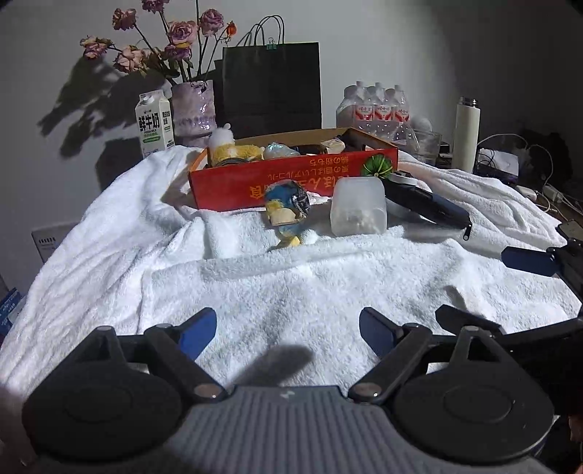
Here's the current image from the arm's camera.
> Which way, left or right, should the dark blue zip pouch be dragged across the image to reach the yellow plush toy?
left
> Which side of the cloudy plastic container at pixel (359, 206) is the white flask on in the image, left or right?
right
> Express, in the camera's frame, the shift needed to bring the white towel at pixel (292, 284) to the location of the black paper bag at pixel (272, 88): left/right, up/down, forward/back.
1.8 inches to the left, 17.2 inches up, 14.5 inches forward
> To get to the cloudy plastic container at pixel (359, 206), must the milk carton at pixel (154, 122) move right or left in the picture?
right
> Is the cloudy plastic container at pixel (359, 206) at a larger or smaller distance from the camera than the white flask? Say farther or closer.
closer
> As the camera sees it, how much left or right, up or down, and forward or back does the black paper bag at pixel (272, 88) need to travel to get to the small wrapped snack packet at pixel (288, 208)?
1.7 inches to the right, 14.0 inches down, 11.1 inches back
